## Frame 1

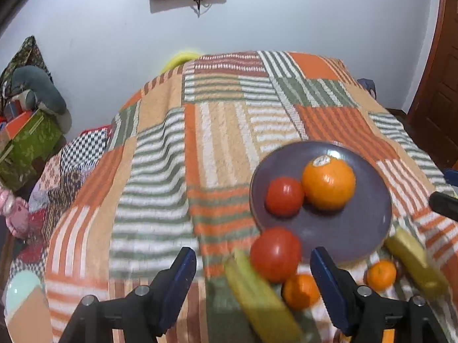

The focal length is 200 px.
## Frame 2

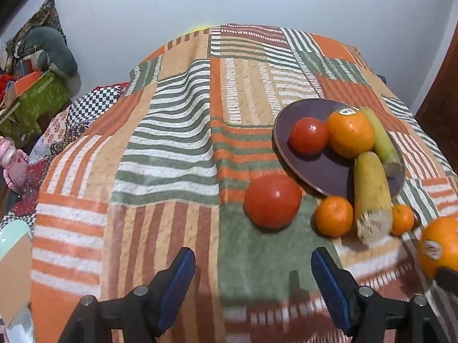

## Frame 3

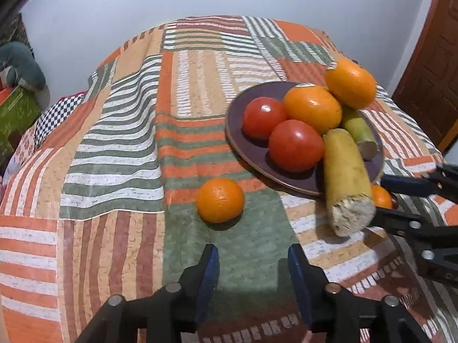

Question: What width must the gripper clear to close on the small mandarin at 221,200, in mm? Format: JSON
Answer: {"estimate_mm": 36}

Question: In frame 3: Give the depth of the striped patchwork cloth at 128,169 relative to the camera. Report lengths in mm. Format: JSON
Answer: {"estimate_mm": 179}

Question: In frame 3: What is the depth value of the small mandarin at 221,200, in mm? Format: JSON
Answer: {"estimate_mm": 138}

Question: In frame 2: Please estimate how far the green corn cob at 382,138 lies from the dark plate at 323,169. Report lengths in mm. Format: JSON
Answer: {"estimate_mm": 100}

